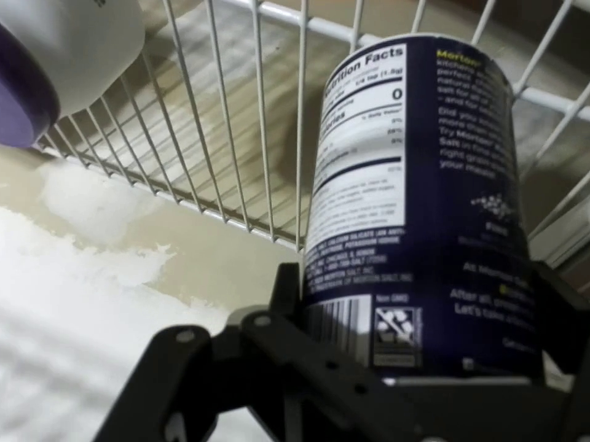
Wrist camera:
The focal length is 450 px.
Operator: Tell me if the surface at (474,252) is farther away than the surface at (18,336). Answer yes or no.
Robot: no
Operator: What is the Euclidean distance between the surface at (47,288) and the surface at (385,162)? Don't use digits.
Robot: thirty-nine centimetres
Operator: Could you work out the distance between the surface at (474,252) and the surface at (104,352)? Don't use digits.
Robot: thirty-seven centimetres
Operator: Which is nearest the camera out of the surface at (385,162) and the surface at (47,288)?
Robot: the surface at (385,162)
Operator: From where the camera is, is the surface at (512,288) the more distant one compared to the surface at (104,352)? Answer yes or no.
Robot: no
